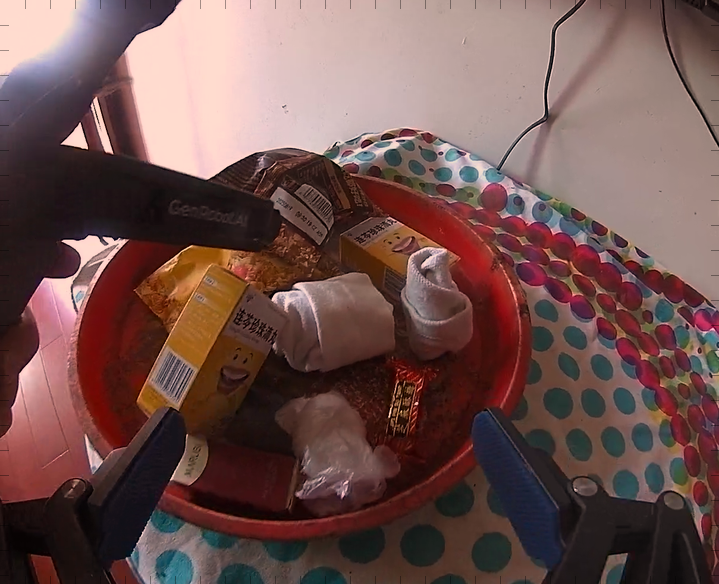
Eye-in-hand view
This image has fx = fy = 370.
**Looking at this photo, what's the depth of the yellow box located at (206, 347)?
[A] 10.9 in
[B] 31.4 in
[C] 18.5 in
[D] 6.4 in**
[D] 6.4 in

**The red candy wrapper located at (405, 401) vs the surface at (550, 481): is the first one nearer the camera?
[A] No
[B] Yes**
[A] No

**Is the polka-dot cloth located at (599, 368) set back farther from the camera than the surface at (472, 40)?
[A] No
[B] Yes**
[A] No

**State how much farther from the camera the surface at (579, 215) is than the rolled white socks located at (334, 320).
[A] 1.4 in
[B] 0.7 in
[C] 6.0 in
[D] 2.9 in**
[C] 6.0 in

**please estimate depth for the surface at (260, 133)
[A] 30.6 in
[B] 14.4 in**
[A] 30.6 in

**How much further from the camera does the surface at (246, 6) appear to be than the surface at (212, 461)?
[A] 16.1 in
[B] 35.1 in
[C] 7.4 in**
[A] 16.1 in

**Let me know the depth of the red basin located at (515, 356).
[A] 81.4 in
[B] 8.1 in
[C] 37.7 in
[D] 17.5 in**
[B] 8.1 in

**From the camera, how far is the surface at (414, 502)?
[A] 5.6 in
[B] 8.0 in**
[A] 5.6 in

